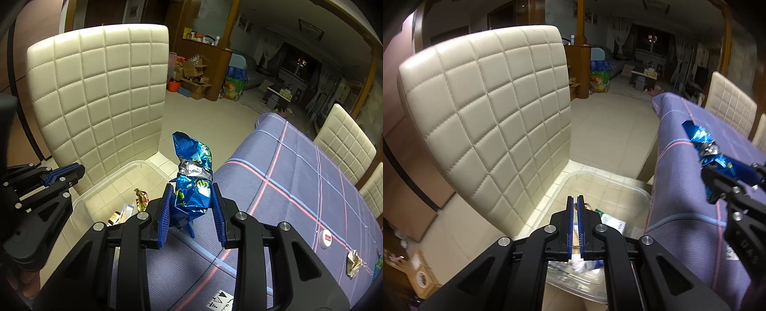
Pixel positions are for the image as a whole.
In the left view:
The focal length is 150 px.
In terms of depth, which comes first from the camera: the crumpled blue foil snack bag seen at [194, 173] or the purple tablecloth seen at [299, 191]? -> The crumpled blue foil snack bag
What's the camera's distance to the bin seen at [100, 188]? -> 308mm
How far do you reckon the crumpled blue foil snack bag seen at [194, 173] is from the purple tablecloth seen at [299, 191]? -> 259mm
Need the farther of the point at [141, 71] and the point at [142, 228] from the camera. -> The point at [141, 71]
